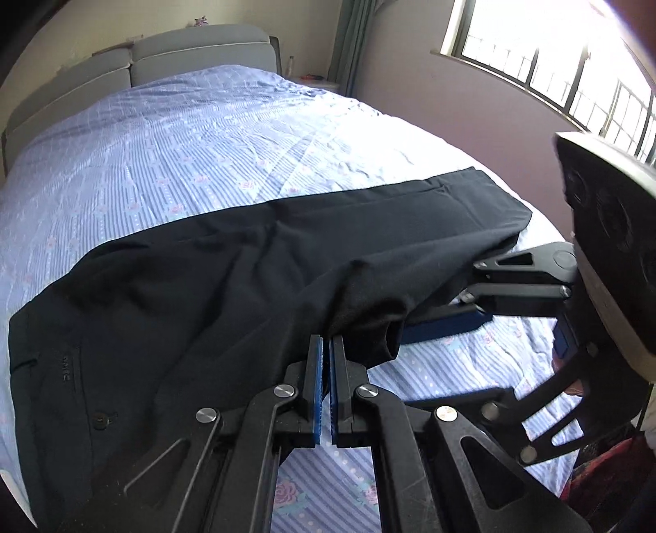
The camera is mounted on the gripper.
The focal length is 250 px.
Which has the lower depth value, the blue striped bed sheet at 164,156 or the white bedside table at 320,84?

blue striped bed sheet

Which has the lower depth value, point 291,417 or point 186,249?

point 291,417

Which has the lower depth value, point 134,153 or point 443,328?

point 443,328

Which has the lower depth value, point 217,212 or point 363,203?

point 217,212

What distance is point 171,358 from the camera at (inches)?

6

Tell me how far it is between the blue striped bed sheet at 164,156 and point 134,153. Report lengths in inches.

4

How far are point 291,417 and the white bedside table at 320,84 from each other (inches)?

81

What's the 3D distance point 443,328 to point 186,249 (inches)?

9

